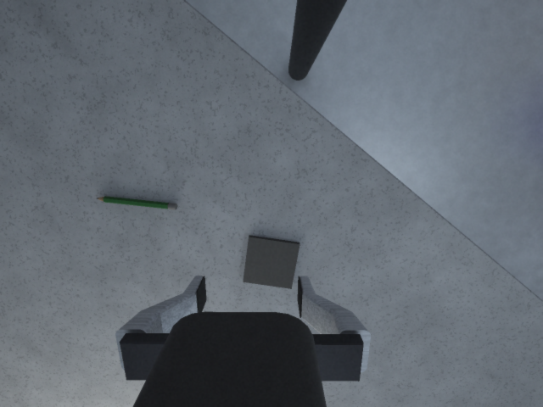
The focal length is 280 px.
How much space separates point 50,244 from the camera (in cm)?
44.2

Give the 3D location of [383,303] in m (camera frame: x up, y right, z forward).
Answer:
(-0.163, 0.184, 0.452)

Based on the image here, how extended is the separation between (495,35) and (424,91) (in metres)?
0.339

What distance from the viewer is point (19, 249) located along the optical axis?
0.447m

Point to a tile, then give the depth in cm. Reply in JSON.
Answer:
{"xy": [271, 261], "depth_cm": 42.9}

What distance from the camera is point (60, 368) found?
1.688ft

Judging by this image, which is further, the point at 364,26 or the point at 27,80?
the point at 364,26

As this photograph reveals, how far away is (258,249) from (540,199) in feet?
5.316

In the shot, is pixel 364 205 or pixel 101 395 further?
pixel 101 395

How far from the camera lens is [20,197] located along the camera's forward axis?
42.2 cm

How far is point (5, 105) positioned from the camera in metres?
0.384

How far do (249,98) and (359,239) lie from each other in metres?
0.260

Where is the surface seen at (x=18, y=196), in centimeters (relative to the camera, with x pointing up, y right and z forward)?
(1.1, -38.6, 42.1)

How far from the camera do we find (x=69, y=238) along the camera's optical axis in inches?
17.26

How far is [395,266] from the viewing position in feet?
1.419

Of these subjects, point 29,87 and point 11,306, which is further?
point 11,306

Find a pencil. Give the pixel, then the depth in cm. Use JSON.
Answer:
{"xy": [138, 203], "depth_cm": 40.7}

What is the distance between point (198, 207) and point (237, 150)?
0.345 ft

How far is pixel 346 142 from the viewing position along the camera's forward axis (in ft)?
1.254
